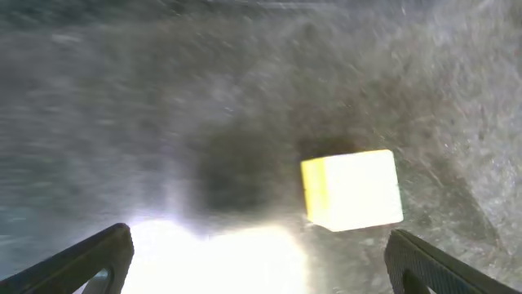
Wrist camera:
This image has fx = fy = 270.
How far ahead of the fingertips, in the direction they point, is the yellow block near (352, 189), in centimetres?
About 7.5 cm, forward only.
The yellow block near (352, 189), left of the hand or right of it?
My answer: right.
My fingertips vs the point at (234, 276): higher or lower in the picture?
In the picture, the fingertips appear higher than the point at (234, 276).
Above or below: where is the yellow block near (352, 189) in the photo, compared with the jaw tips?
In the photo, the yellow block near (352, 189) is above the jaw tips.
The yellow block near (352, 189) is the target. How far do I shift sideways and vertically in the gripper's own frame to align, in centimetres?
It's 6.2 cm to the right and 3.6 cm down in the gripper's frame.
